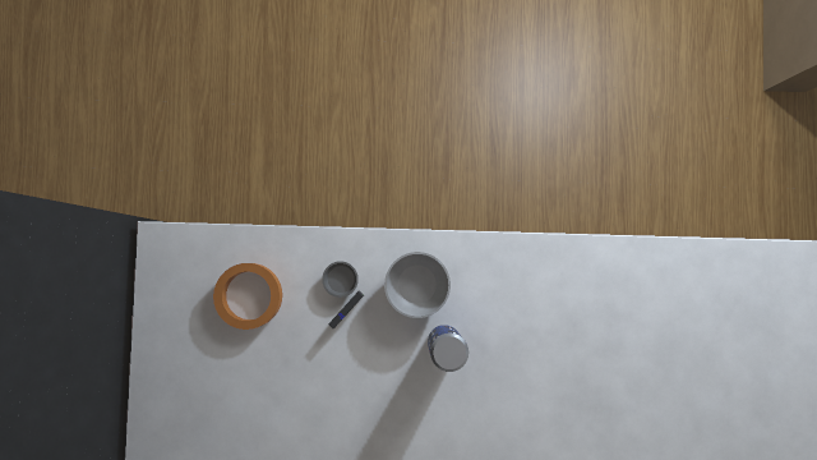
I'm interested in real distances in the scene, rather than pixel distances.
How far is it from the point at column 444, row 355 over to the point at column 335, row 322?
198 millimeters.
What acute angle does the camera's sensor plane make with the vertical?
87°.
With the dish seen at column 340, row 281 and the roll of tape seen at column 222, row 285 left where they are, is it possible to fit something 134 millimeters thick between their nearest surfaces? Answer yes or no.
No.
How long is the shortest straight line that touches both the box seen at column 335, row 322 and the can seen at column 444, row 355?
119 millimeters.
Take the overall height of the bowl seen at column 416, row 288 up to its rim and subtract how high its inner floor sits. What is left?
35 millimeters.
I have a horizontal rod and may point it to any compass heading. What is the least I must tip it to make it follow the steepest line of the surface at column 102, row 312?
90°.
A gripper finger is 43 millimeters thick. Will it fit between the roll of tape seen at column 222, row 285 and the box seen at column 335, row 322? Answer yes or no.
Yes.
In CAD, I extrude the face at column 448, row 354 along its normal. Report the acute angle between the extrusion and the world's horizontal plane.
90°.
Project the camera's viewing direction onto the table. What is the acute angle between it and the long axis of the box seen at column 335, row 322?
41°.
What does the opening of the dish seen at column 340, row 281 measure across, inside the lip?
50 millimeters.
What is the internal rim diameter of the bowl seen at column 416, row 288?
94 millimeters.
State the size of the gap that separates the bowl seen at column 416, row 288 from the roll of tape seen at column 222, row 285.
164 millimeters.
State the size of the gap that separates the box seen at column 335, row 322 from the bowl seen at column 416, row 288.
36 millimeters.
